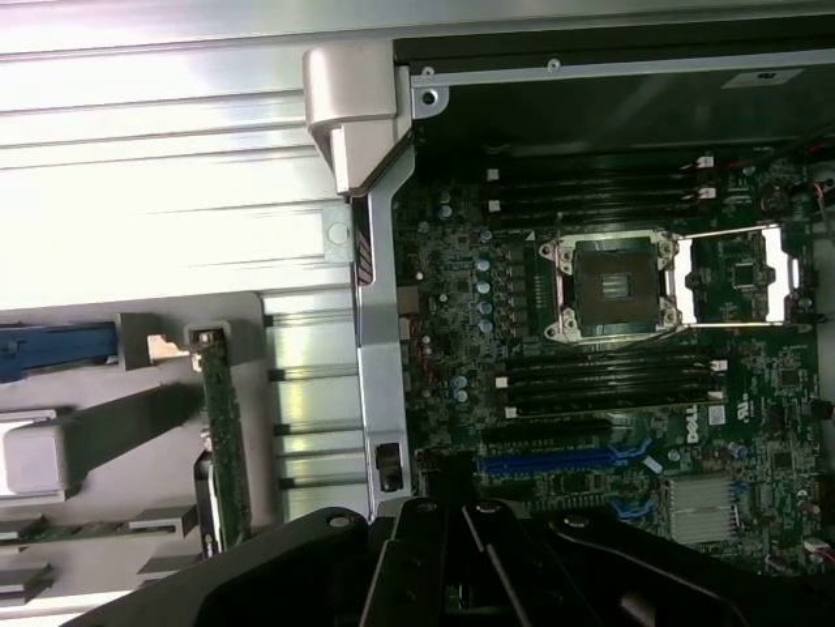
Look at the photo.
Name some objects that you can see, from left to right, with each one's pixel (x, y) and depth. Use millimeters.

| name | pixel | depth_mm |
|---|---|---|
| blue plastic part | [22, 349] | 249 |
| green circuit board | [228, 478] | 311 |
| black RAM slot | [514, 371] | 348 |
| black RAM slot | [517, 433] | 354 |
| black RAM slot | [521, 217] | 349 |
| black RAM slot | [522, 169] | 344 |
| black RAM slot | [540, 375] | 353 |
| green computer motherboard | [543, 369] | 353 |
| black RAM slot | [581, 197] | 350 |
| black RAM slot | [590, 179] | 350 |
| black RAM slot | [603, 389] | 354 |
| blue PCIe slot | [611, 455] | 354 |
| black RAM slot | [621, 401] | 354 |
| blue plastic part | [622, 512] | 354 |
| black RAM slot | [649, 352] | 354 |
| black RAM slot | [671, 376] | 355 |
| silver heatsink | [702, 507] | 355 |
| green circuit board | [731, 477] | 357 |

